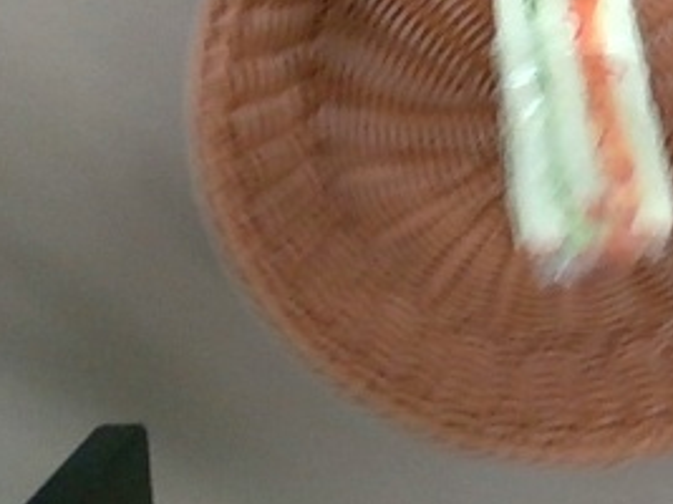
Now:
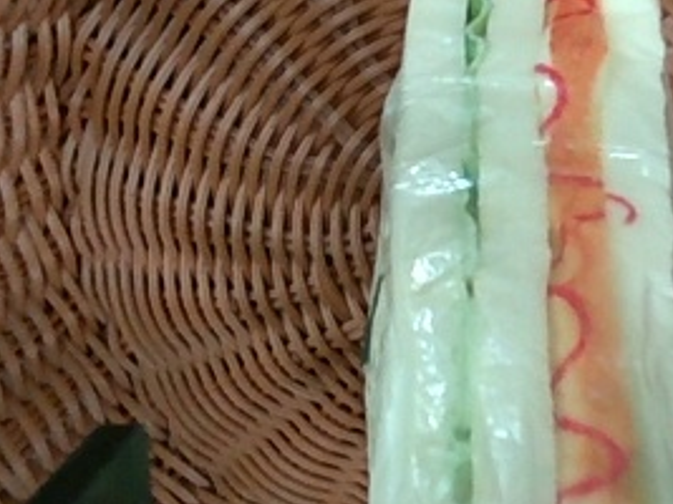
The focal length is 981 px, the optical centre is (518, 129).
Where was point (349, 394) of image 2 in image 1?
[495, 233]
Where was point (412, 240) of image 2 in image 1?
[517, 104]
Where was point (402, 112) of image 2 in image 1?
[502, 47]
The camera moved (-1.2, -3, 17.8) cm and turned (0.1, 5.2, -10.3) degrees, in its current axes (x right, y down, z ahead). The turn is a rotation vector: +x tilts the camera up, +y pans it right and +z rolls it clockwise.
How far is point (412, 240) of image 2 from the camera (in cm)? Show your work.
Match in image 1: (517, 104)
Lens distortion: small
Corrected for the turn = (517, 104) rotated by (-0.1, -5.2, 10.3) degrees = (433, 98)
Parallax in y = 98 − 240 = -142 px
Pixels from centre = 98 − 129 = -31 px
Depth = (focal length × move down − pixels from centre × move ahead) ÷ parallax = (981 × (-3) − (-31) × 17.8) ÷ (-142) = (-2943 − (-551.8)) ÷ (-142) = -2391.2 ÷ (-142) = 16.8 cm
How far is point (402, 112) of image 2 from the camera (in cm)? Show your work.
Match in image 1: (502, 47)
Lens distortion: small
Corrected for the turn = (502, 47) rotated by (-0.1, -5.2, 10.3) degrees = (428, 39)
Parallax in y = 39 − 112 = -73 px
Pixels from centre = 39 − 129 = -90 px
Depth = (focal length × move down − pixels from centre × move ahead) ÷ parallax = (981 × (-3) − (-90) × 17.8) ÷ (-73) = (-2943 − (-1602)) ÷ (-73) = -1341 ÷ (-73) = 18.4 cm
